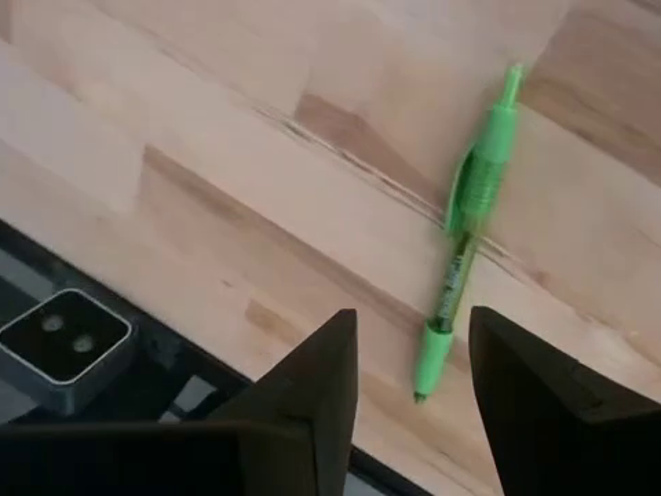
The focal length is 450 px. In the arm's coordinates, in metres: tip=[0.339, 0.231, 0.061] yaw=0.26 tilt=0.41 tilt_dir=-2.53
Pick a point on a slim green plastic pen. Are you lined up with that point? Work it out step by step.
Slim green plastic pen: pixel (467, 226)
Going straight down, the gripper lands at: (463, 228)
Offset right in the picture ≈ 0.002 m
Offset up in the picture ≈ 0.001 m
Picture right, in the arm's axes = (cos(yaw), sin(yaw)) = (cos(0.26), sin(0.26)) = (0.966, 0.257)
Picture up, in the arm's axes = (-sin(yaw), cos(yaw)) = (-0.257, 0.966)
Move = offset right × picture right + offset up × picture up = 0.002 × (0.966, 0.257) + 0.001 × (-0.257, 0.966) = (0.002, 0.001) m
New position = tip + move = (0.339, 0.231) + (0.002, 0.001) = (0.341, 0.232) m
Length of the move = √(0.002² + 0.001²) = 0.002 m
Lined up (within 0.02 m)? 0.002 < 0.02, so yes
